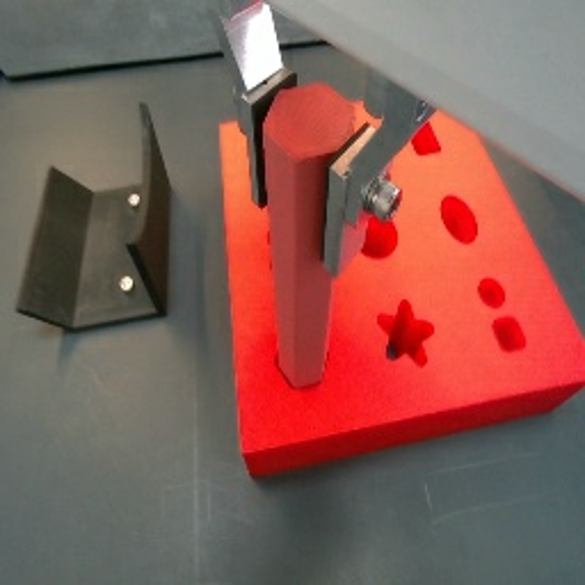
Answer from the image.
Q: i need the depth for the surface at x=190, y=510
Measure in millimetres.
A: 238mm.
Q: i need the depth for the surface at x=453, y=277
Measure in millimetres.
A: 253mm.
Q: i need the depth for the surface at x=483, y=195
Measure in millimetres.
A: 284mm.
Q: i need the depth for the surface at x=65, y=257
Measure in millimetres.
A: 308mm.
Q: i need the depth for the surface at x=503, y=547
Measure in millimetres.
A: 225mm.
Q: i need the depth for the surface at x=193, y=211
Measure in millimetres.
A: 351mm.
